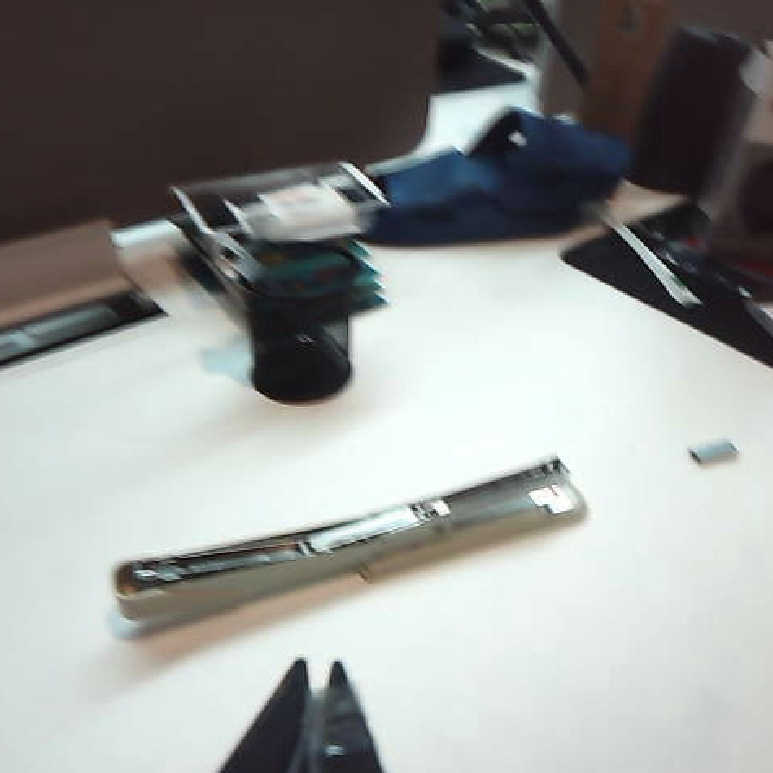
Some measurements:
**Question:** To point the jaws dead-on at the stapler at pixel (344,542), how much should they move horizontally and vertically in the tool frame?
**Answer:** 0.019m left, 0.204m down.

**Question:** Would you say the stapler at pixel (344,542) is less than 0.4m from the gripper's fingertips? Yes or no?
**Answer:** Yes.

